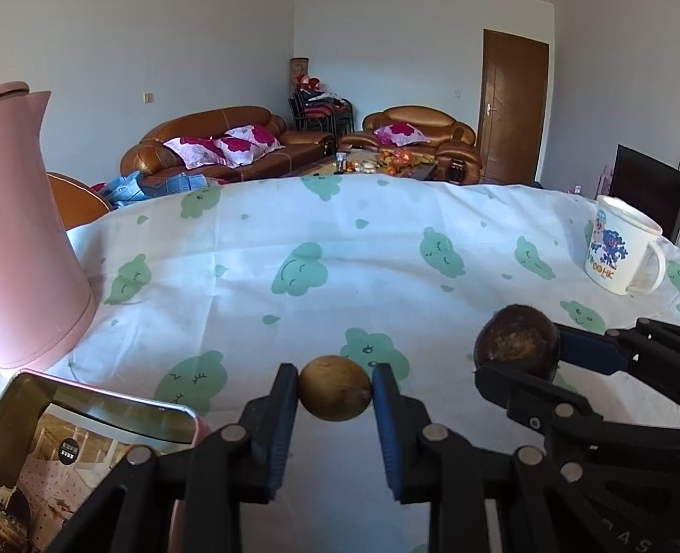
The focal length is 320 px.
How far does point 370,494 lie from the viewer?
125 mm

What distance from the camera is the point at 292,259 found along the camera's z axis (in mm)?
290

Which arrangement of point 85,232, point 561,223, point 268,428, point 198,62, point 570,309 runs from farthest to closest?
point 198,62 → point 561,223 → point 85,232 → point 570,309 → point 268,428

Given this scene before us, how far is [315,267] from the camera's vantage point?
0.28 meters

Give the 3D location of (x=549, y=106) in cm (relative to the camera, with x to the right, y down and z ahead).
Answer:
(266.9, -220.2, 297.3)

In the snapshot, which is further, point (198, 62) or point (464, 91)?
point (464, 91)

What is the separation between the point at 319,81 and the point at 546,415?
180.30 inches

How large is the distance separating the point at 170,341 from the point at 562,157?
13.104 feet

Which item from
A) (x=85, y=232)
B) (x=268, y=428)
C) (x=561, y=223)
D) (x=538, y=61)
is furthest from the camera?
(x=538, y=61)

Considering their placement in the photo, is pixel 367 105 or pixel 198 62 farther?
pixel 367 105

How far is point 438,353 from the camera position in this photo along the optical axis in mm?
205

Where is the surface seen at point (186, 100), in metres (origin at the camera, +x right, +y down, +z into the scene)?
(-1.422, -1.670, 2.397)

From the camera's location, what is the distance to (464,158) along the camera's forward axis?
287.9cm

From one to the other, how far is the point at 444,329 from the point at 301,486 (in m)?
0.15

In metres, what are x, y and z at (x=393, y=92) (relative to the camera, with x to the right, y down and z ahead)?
(0.698, -2.390, 3.582)

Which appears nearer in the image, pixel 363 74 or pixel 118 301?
pixel 118 301

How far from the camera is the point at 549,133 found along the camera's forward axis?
3104 mm

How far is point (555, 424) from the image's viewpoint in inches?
3.01

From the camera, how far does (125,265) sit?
0.27 metres

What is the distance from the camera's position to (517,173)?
3.58m

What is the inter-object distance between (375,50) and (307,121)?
1.36m

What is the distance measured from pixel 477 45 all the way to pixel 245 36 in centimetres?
278.7

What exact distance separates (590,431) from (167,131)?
2790 mm
